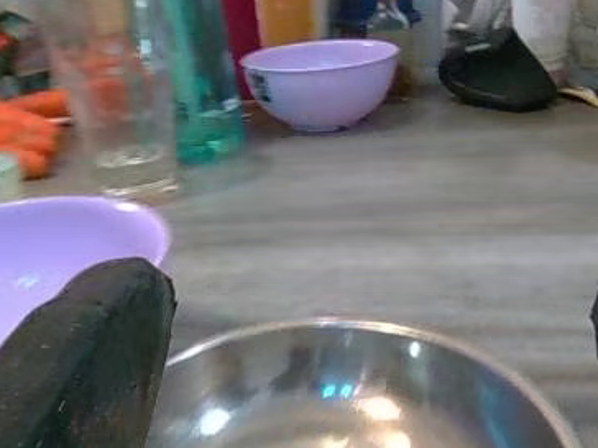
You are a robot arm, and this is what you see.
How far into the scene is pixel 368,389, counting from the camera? Depth: 0.214m.
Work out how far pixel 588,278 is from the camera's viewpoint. Its depth is about 0.300m.
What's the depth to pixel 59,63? The camera is 0.430m from pixel 59,63.
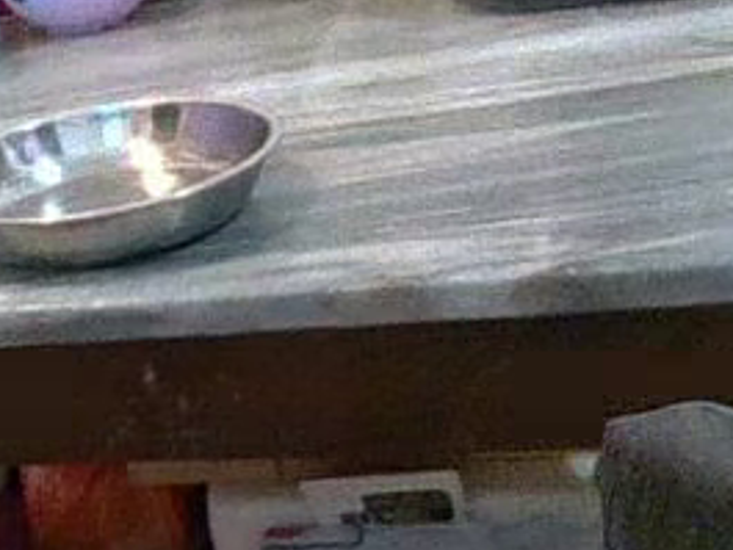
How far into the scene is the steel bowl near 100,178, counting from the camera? Depth: 0.495m.
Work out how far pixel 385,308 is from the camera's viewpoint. Its depth is about 0.385m.
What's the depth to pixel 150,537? The camera is 1.035m from pixel 150,537.
